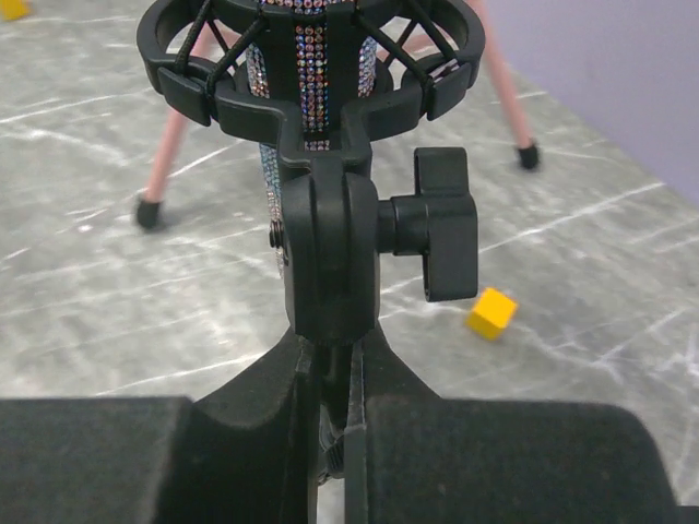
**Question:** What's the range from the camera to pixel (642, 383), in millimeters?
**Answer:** 347 millimeters

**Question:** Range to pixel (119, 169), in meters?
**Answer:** 0.42 meters

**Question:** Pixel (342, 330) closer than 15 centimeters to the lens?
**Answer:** Yep

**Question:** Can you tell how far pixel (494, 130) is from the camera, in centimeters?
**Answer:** 47 centimeters

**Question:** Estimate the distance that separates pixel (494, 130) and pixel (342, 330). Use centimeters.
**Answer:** 42 centimeters

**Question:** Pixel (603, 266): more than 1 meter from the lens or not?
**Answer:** Nope

